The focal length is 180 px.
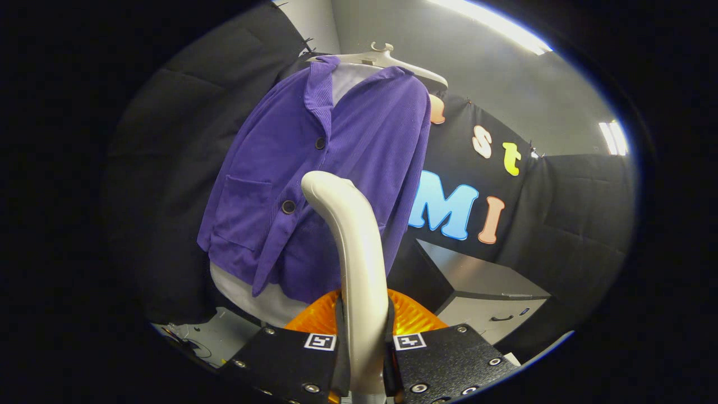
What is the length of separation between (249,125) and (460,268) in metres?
0.61

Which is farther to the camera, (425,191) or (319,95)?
(425,191)

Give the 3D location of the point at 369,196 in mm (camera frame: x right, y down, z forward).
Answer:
(7, -22, 276)

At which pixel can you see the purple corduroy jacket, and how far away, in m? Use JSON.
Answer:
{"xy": [336, 168], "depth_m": 0.264}

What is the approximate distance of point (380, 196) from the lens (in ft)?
0.91

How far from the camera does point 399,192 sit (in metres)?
0.29

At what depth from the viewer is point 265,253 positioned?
23.7 centimetres

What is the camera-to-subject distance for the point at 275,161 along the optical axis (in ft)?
0.92

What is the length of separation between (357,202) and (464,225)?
2.819ft

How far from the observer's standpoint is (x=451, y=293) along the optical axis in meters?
0.26

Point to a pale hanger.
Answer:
(387, 59)

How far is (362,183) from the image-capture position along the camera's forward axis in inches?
10.79

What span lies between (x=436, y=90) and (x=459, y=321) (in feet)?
1.96

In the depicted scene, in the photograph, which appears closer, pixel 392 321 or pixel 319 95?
pixel 392 321

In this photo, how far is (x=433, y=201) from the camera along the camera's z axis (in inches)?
31.37

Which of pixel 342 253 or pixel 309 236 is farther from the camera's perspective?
pixel 309 236

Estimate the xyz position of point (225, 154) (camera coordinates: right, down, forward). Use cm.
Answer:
(-60.9, -27.6, 60.2)

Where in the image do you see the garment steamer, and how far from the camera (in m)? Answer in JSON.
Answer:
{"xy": [353, 247], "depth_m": 0.115}

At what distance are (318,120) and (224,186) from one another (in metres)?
0.24

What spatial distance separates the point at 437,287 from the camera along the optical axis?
30.1cm
